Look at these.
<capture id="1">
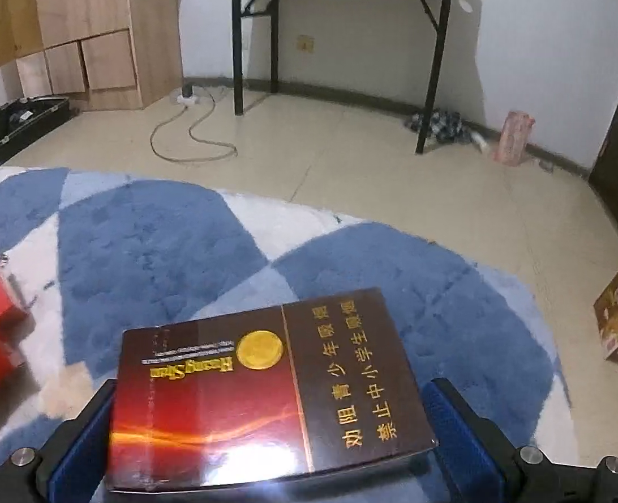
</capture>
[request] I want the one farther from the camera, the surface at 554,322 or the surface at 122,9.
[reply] The surface at 122,9.
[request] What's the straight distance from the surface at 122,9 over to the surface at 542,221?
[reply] Approx. 2.1m.
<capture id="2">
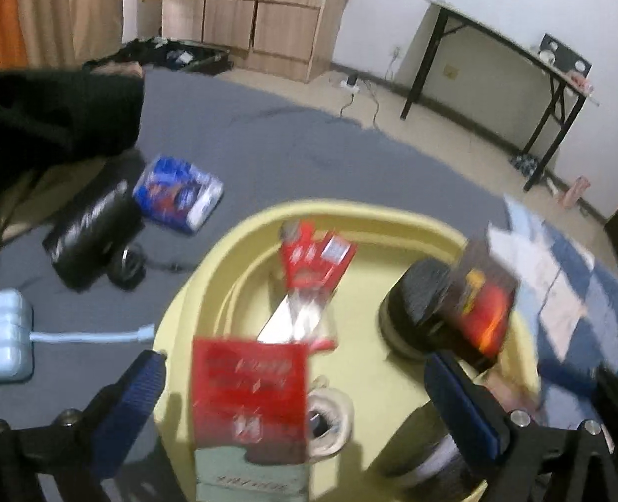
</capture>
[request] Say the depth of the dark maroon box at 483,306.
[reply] Approx. 0.2m.
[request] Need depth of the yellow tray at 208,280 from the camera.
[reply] Approx. 0.2m.
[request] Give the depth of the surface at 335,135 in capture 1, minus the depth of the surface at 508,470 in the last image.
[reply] 1.4m.
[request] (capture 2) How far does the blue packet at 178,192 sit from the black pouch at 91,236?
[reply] Approx. 0.1m.
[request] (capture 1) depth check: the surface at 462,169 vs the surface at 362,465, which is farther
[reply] The surface at 462,169.
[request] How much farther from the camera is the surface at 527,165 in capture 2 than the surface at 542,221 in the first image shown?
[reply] 0.4m.
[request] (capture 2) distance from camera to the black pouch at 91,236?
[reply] Approx. 0.2m.
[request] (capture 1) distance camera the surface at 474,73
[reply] Approx. 1.4m.
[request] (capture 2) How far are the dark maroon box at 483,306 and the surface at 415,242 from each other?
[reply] Approx. 0.1m.
